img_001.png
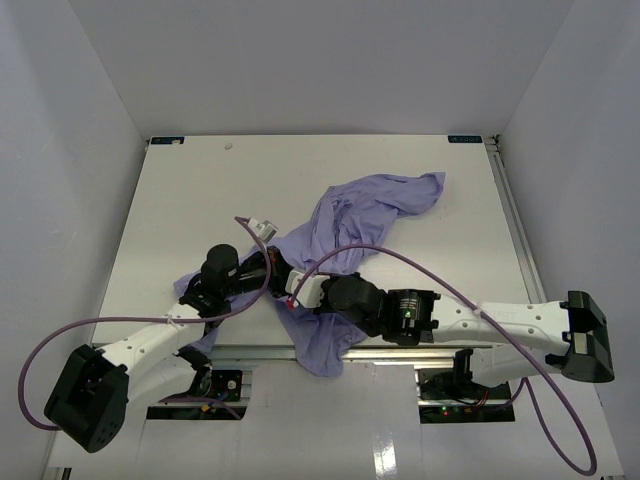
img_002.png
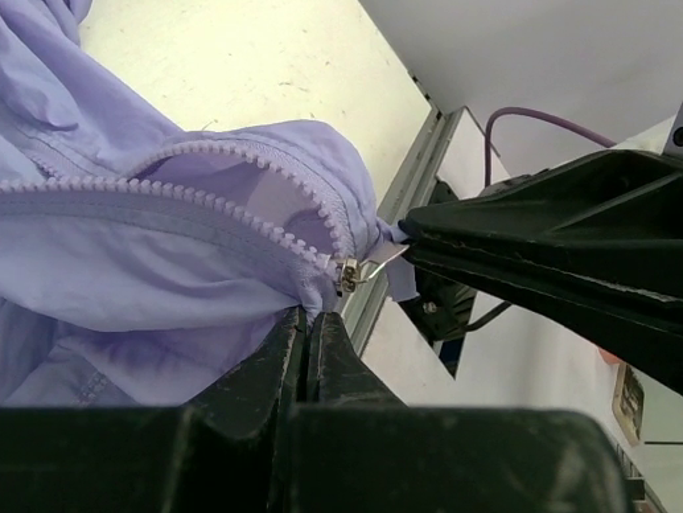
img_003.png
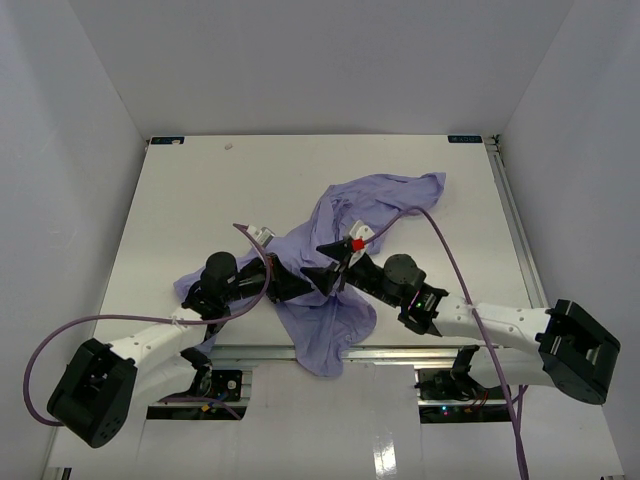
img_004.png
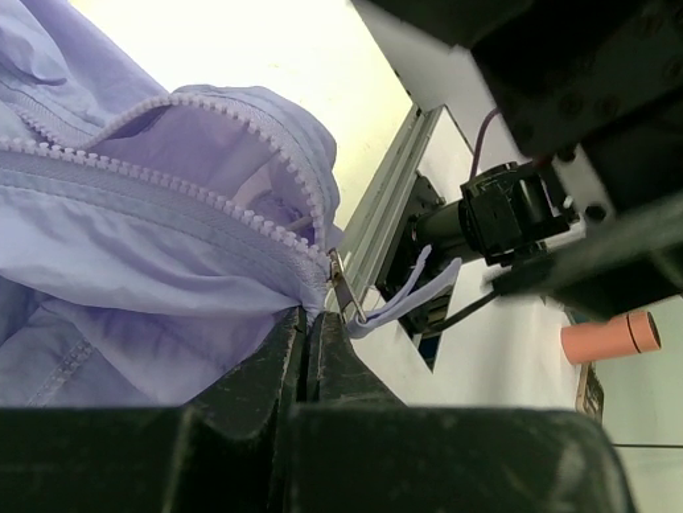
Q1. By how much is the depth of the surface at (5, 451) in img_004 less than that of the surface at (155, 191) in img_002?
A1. 12.3 cm

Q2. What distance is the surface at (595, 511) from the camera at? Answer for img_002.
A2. about 3.0 cm

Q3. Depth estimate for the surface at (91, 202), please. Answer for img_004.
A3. about 16.8 cm

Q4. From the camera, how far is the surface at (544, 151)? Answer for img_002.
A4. about 75.2 cm

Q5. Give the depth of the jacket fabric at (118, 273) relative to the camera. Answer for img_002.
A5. about 16.6 cm

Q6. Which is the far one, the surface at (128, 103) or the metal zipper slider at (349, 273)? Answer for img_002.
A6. the surface at (128, 103)

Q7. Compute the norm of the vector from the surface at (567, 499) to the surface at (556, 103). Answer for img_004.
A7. about 14.9 cm

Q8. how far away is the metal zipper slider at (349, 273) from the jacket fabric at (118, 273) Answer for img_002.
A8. about 7.7 cm

